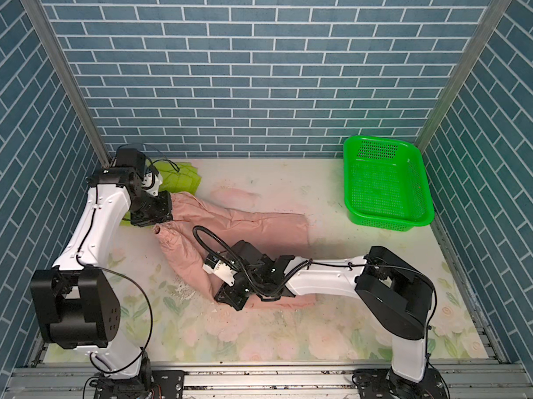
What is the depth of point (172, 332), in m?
0.839
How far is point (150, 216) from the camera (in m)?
0.753
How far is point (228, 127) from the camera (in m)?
1.188
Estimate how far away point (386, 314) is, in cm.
49.3
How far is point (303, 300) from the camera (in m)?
0.853
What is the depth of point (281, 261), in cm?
69.0
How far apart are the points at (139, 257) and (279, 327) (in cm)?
45.8
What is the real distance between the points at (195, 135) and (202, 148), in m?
0.071
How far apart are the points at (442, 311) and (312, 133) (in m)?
0.689
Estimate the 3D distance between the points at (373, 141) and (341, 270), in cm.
78.0
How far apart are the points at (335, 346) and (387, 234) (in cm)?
40.1
